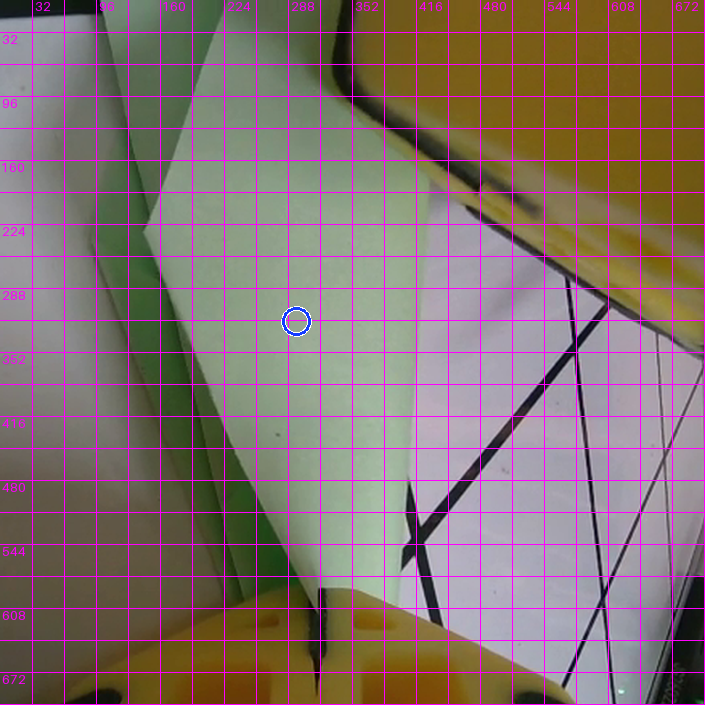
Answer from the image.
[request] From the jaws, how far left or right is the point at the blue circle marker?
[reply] left by 3 mm
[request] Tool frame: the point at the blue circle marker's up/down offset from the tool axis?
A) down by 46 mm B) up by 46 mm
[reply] B)
